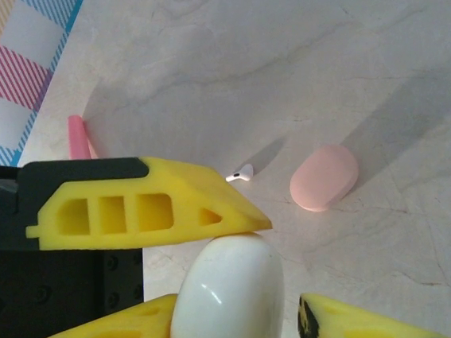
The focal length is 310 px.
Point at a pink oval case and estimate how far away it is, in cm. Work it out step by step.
Pixel: (324, 178)
Edges: (298, 204), (350, 152)
Size in pixels = √((350 - 298)² + (204 - 152)²) = 74 px
Physical size ≈ 5.8 cm
Depth = focal length · physical size / size in pixels = 310 · 5.8 / 74 = 24.3 cm
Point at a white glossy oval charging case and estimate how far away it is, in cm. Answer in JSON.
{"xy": [226, 332], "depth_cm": 6.9}
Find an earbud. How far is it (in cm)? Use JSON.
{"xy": [245, 174], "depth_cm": 30.6}
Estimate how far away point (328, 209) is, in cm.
26.9
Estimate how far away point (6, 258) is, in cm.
9.8
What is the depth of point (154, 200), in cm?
8.6
